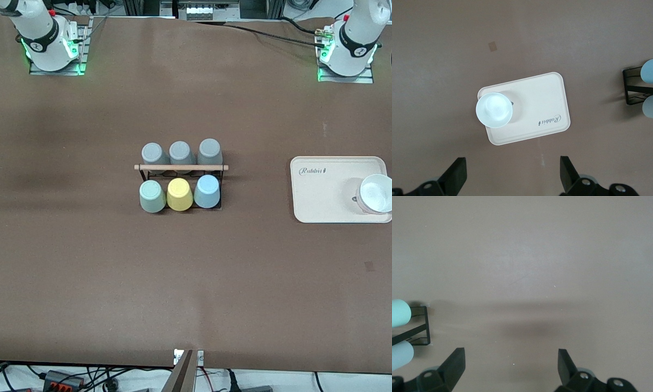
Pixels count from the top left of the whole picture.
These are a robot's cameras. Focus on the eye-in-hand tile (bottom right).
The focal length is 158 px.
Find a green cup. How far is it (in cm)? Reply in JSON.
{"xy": [399, 312], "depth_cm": 41.3}
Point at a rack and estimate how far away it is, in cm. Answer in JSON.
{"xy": [421, 326], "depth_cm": 49.2}
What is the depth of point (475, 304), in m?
0.519
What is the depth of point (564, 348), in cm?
53.2
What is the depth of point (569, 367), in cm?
11.5
